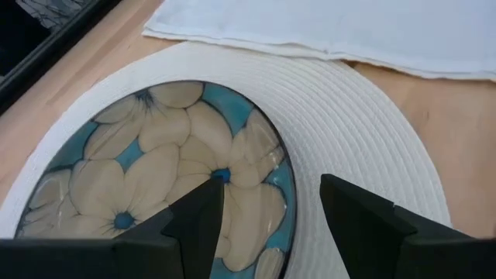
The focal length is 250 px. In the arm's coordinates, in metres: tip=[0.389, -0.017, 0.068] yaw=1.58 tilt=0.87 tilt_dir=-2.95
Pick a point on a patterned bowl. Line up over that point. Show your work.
Patterned bowl: pixel (183, 132)
Going straight down, the gripper lands at: (283, 208)
Offset right in the picture ≈ -0.078 m
Offset up in the picture ≈ 0.070 m
Picture right, in the arm's axes = (cos(yaw), sin(yaw)) = (cos(1.58), sin(1.58)) = (-0.009, 1.000)
Picture up, in the arm's axes = (-sin(yaw), cos(yaw)) = (-1.000, -0.009)
Move = offset right × picture right + offset up × picture up = -0.078 × (-0.009, 1.000) + 0.070 × (-1.000, -0.009) = (-0.069, -0.079) m
New position = tip + move = (0.389, -0.017) + (-0.069, -0.079) = (0.320, -0.096) m
Distance to move = √((-0.069)² + (-0.079)²) = 0.105 m
Lined up before the move (within 0.02 m)? 0.105 ≥ 0.02, so no
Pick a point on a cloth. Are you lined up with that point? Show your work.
Cloth: pixel (428, 38)
Going straight down, the gripper lands at: (283, 208)
Offset right in the picture ≈ 0.126 m
Offset up in the picture ≈ 0.136 m
Picture right, in the arm's axes = (cos(yaw), sin(yaw)) = (cos(1.58), sin(1.58)) = (-0.009, 1.000)
Picture up, in the arm's axes = (-sin(yaw), cos(yaw)) = (-1.000, -0.009)
Move = offset right × picture right + offset up × picture up = 0.126 × (-0.009, 1.000) + 0.136 × (-1.000, -0.009) = (-0.137, 0.125) m
New position = tip + move = (0.389, -0.017) + (-0.137, 0.125) = (0.252, 0.108) m
Distance to move = √((-0.137)² + 0.125²) = 0.185 m
Lined up (within 0.02 m)? 0.185 ≥ 0.02, so no
